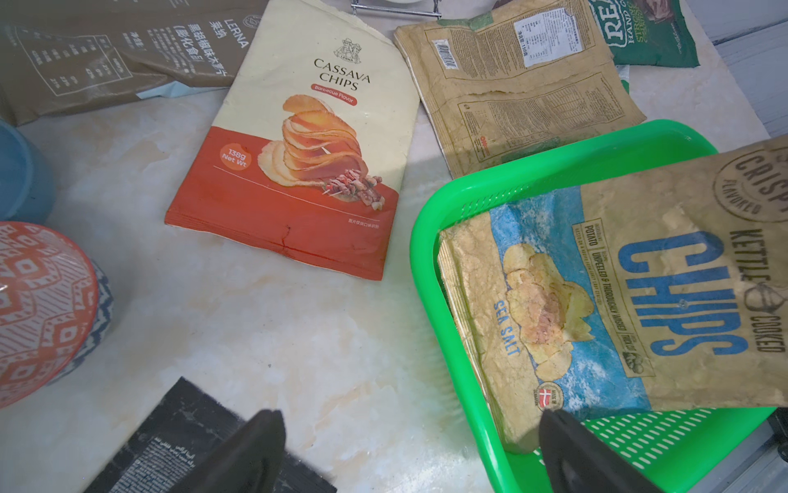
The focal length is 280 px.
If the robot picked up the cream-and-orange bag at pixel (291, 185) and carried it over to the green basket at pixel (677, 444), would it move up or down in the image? down
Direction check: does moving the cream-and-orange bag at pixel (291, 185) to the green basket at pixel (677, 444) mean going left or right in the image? right
